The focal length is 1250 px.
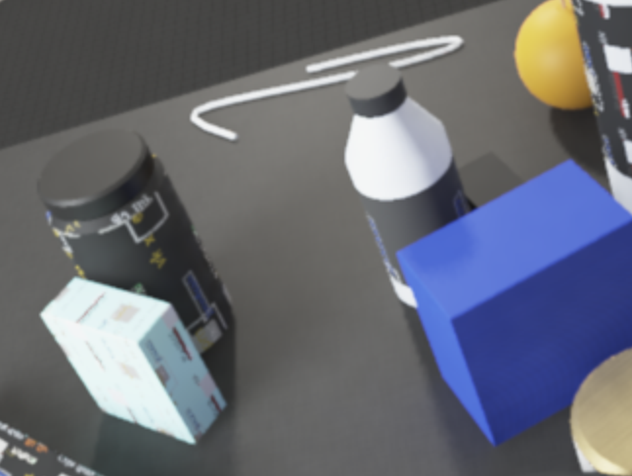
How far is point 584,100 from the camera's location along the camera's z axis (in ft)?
2.542

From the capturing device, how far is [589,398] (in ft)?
1.904

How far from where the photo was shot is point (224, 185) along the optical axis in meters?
0.866

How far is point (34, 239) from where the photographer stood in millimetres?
890

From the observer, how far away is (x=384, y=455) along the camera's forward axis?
64.1 cm

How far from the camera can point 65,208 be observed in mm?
666

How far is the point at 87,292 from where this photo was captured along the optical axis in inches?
26.93

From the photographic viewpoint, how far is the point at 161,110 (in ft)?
3.171
